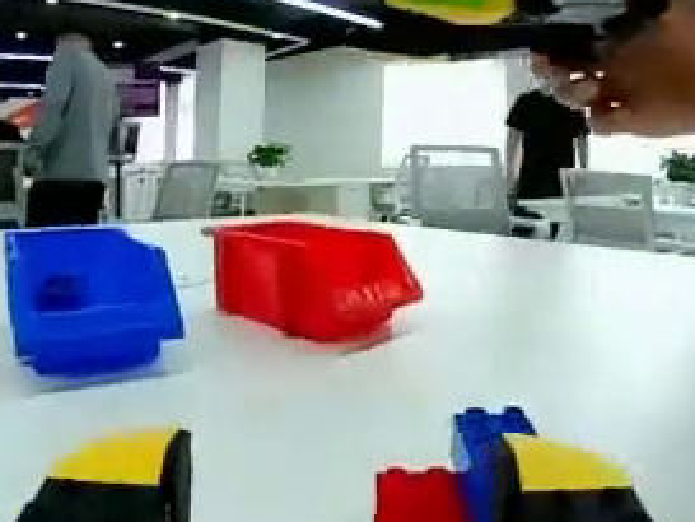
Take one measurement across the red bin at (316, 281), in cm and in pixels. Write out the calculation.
True span ≈ 18.5 cm
Edges: (217, 268), (421, 296)
Apparent span = sqrt((421 - 217)^2 + (296 - 268)^2) = 206 px
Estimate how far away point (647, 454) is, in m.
0.216
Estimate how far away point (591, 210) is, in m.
2.047
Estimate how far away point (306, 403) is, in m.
0.303
